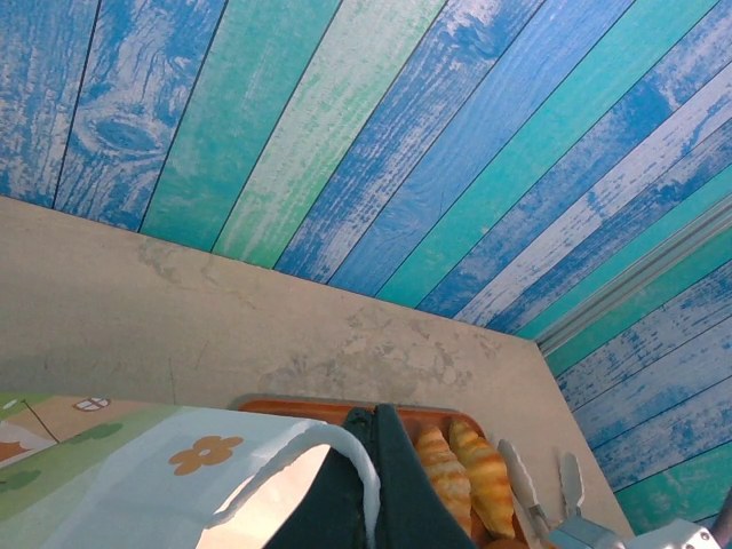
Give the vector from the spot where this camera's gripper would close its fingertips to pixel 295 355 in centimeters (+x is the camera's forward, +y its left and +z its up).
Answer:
(47.1, 9.2, -6.8)

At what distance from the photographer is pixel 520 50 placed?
513 mm

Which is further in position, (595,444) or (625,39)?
(595,444)

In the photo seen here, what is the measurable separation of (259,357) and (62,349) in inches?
7.83

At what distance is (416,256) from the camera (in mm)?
728

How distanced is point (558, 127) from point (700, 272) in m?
0.438

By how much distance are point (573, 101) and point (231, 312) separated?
0.515 metres

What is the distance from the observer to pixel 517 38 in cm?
50.1

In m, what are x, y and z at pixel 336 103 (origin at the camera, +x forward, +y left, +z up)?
(0.513, 0.036, 0.197)

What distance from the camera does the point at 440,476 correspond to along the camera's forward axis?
51.0 cm

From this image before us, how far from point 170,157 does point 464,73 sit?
0.355m

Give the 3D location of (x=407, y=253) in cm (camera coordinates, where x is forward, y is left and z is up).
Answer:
(71.7, -6.3, 3.5)

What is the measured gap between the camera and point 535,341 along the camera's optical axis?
997 millimetres

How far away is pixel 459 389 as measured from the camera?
0.708 metres

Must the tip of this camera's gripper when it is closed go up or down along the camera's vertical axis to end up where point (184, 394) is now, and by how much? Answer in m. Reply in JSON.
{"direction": "down", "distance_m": 0.088}

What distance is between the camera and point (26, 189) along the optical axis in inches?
19.74

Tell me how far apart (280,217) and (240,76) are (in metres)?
0.197

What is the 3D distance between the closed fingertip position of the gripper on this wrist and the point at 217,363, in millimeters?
439

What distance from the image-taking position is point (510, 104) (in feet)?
1.841

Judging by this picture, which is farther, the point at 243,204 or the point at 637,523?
the point at 637,523

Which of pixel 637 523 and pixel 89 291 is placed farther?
pixel 637 523

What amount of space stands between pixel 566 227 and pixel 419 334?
1.012 feet

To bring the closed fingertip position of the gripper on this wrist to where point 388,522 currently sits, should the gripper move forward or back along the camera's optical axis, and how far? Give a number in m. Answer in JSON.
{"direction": "back", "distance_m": 0.041}

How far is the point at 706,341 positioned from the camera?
29.94 inches

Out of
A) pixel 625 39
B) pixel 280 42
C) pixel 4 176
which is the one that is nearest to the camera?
pixel 280 42

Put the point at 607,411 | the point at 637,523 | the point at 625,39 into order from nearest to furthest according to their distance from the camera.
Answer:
the point at 625,39 < the point at 637,523 < the point at 607,411

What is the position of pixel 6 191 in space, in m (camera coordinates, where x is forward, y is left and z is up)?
(0.497, 0.408, 0.094)
